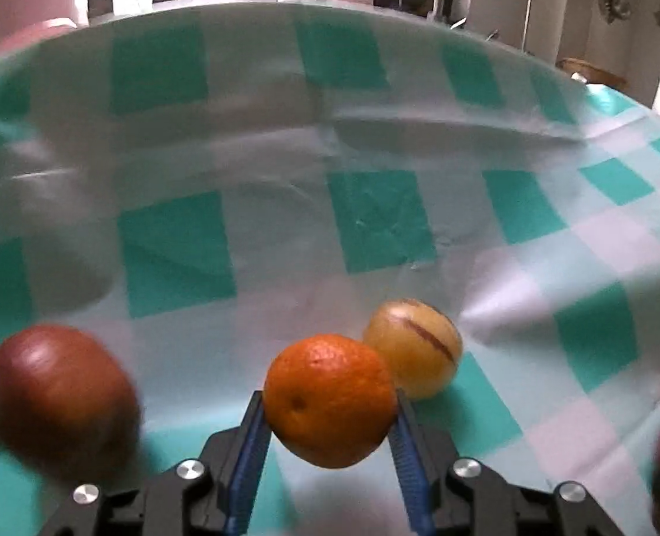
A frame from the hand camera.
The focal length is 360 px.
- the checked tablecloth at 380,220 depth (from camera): 20.2 cm.
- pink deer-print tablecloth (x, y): Not in view.
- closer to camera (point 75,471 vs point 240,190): Point 75,471.
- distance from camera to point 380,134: 20.8 cm.
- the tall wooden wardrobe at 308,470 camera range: Tall wooden wardrobe not visible.
